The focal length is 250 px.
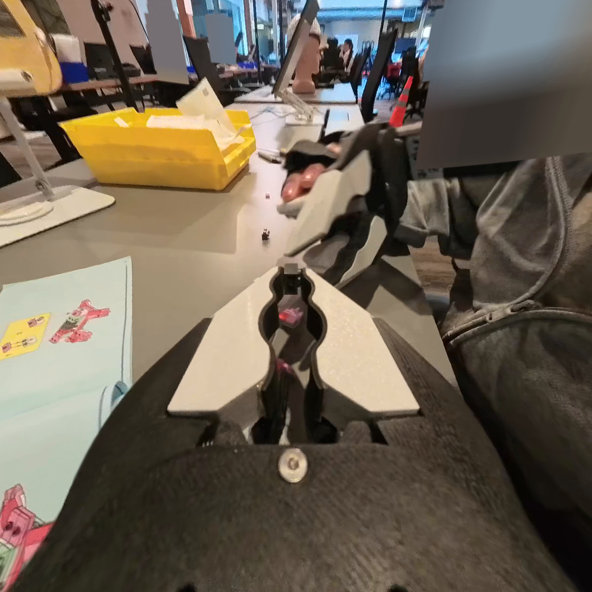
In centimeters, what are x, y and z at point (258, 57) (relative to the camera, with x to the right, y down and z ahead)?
(-67.4, -429.8, 447.0)

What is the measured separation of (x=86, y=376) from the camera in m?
0.19

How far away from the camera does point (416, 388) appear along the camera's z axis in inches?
2.75

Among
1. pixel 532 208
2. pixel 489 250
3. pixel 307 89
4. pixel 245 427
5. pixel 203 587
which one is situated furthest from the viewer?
pixel 307 89

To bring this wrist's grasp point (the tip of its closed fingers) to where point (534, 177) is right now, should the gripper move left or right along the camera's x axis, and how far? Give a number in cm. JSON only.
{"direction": "right", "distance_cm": 18.4}

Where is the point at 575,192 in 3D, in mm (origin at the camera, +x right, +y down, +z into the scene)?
(180, -67, 160)

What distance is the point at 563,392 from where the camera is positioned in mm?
140

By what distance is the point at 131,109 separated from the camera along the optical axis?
57.1cm

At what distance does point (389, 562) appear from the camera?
39 millimetres

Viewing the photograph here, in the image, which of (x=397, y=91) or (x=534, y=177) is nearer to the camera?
(x=534, y=177)

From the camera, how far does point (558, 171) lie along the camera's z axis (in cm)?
16.7

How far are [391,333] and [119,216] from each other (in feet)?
1.54

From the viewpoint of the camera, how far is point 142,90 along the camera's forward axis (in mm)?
2316

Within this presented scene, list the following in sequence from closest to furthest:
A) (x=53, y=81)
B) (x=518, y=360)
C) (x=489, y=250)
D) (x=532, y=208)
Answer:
(x=518, y=360) → (x=532, y=208) → (x=489, y=250) → (x=53, y=81)

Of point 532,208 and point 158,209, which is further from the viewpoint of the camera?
point 158,209

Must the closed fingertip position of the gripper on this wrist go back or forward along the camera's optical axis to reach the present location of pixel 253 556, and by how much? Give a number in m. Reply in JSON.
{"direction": "back", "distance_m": 0.113}

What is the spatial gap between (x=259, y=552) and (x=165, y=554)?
1.5cm

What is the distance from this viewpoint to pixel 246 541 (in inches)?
1.60

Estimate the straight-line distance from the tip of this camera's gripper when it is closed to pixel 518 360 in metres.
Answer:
0.16

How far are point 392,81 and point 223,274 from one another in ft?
20.78

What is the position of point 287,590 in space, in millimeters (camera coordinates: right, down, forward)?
(-1, 43, 36)

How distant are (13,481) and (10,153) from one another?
4.95m

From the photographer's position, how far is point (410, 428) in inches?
2.39

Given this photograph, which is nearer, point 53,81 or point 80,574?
point 80,574

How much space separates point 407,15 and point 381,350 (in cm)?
756.9

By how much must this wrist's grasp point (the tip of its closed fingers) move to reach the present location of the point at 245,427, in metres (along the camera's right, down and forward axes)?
(-0.015, 0.053, -0.081)
